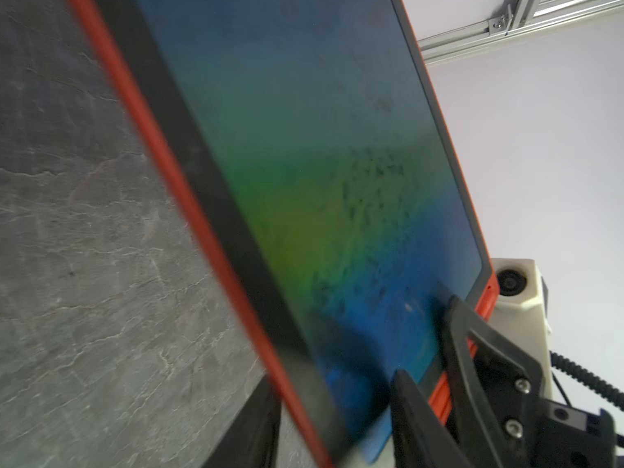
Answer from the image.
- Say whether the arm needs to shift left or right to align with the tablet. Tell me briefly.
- With respect to the fingers, the tablet is located on the left.
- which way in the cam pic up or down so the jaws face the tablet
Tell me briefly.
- In the wrist camera frame, the gripper points at the tablet by going up.
